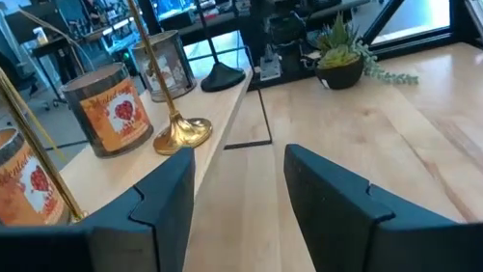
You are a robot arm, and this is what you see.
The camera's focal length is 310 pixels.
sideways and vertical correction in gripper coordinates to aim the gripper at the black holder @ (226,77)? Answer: The alignment correction needed for the black holder @ (226,77) in the gripper's own frame is 14 millimetres to the right and 65 millimetres down.
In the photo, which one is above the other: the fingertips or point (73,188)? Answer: In the photo, the fingertips are above point (73,188).
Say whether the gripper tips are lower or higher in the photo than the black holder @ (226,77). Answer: In the photo, the gripper tips appear lower than the black holder @ (226,77).
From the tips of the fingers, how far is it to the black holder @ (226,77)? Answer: Estimated at 343 millimetres.
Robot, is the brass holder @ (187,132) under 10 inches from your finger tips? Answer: yes
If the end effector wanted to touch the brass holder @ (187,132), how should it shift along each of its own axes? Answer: You'd move 32 millimetres to the left, 84 millimetres down and 195 millimetres forward.
